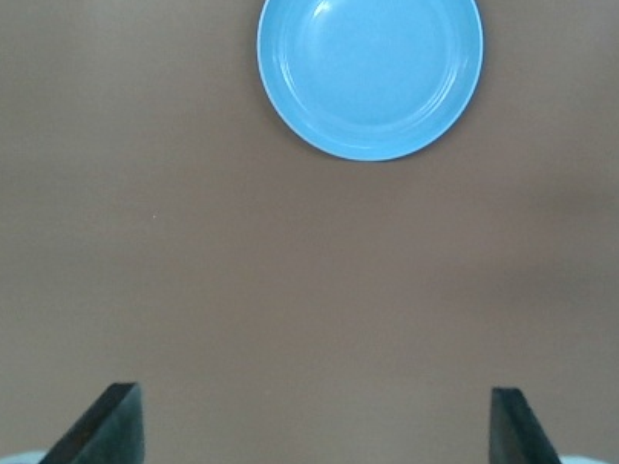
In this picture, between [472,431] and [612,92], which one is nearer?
[612,92]

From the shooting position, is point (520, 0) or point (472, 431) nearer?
point (520, 0)

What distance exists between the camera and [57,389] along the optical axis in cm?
67.5

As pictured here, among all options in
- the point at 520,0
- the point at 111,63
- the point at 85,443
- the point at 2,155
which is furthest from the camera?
the point at 2,155

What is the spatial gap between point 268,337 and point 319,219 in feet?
0.45

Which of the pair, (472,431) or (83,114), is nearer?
(83,114)

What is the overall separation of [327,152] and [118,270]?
24.6 cm

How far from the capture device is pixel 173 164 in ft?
1.92

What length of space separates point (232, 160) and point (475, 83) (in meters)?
0.24

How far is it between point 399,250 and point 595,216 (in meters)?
0.19

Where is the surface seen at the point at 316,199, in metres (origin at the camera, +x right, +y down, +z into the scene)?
(0.008, -0.032, 0.579)

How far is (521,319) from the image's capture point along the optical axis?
0.59m

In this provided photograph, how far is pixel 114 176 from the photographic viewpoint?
0.59 meters

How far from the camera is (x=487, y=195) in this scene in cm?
55.8

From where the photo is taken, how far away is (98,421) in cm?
13.5

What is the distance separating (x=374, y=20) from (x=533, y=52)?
14.8cm

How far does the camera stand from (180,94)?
56.4 cm

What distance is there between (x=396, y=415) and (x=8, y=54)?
1.730ft

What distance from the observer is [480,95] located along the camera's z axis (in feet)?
1.74

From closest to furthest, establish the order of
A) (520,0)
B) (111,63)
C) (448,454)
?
(520,0), (111,63), (448,454)

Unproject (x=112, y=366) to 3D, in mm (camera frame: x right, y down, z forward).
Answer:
(-207, 142, 659)

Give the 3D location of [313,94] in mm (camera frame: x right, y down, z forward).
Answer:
(4, -128, 541)

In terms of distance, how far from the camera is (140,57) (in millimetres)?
558
